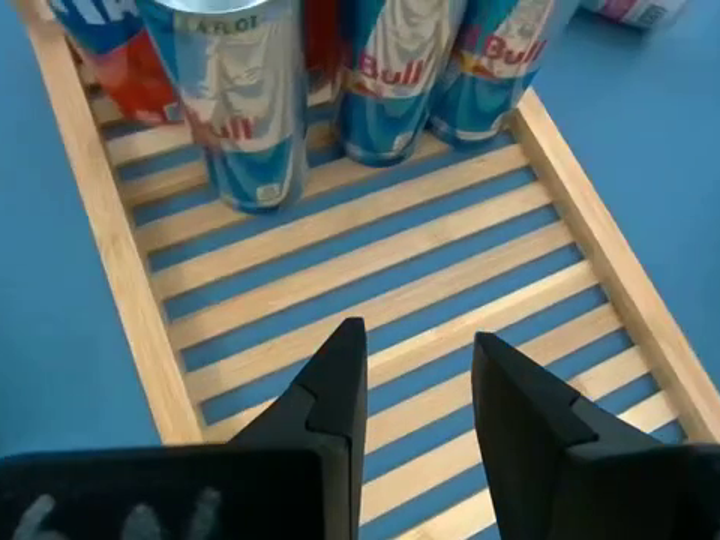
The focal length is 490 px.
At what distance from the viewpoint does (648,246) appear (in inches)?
11.13

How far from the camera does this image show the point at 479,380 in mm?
96

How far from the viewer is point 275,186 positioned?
0.24 meters

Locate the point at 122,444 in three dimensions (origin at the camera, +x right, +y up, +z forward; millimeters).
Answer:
(-110, -81, 229)

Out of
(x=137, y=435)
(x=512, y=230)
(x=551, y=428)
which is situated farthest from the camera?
(x=512, y=230)

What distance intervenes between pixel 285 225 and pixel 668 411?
8.79 inches

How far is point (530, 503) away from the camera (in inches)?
2.76

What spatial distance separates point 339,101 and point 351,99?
0.62 inches

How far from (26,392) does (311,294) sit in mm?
140

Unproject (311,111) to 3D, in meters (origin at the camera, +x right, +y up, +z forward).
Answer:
(-0.028, 0.093, 0.290)

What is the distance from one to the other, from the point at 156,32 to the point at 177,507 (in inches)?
6.18

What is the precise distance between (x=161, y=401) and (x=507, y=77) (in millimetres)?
216

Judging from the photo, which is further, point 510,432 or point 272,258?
point 272,258

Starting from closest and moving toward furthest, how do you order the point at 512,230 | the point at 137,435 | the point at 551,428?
1. the point at 551,428
2. the point at 137,435
3. the point at 512,230

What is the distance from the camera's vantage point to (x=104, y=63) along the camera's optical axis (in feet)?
0.77

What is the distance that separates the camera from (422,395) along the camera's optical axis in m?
0.24

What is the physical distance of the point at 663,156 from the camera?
0.998 ft

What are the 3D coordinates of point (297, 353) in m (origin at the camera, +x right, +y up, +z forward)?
(-0.031, -0.041, 0.244)

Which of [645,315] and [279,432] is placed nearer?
[279,432]

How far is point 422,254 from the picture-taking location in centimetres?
26.6

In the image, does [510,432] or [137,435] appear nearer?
[510,432]

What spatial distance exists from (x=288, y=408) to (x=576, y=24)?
14.22 inches

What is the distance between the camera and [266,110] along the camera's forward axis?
0.605 ft
